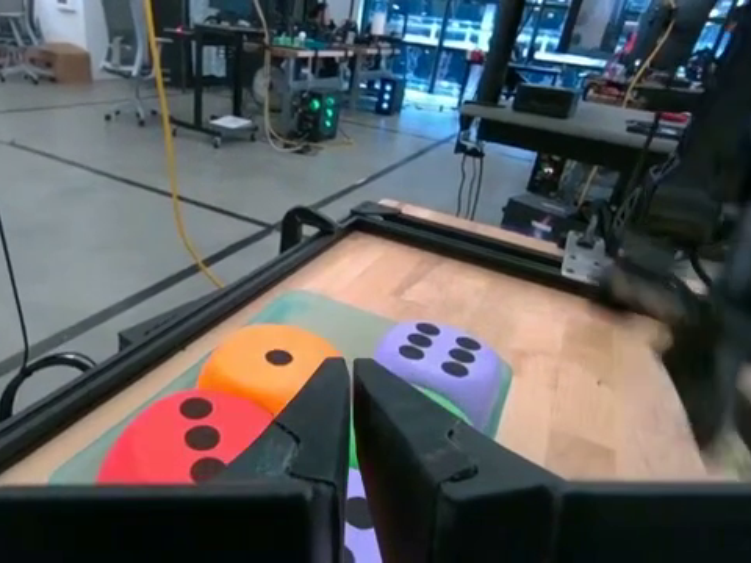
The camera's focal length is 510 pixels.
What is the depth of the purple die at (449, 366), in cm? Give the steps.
Actual size ≈ 8.2 cm
Edges: (392, 328), (498, 398)
Size in the image = √((498 − 392)² + (398 − 328)²) = 127 px
Distance = focal length × actual size ÷ size in the image = 510 × 8.2 ÷ 127 = 32.9 cm
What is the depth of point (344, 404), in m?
0.084
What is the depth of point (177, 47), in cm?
514.5
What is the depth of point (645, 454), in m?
0.395
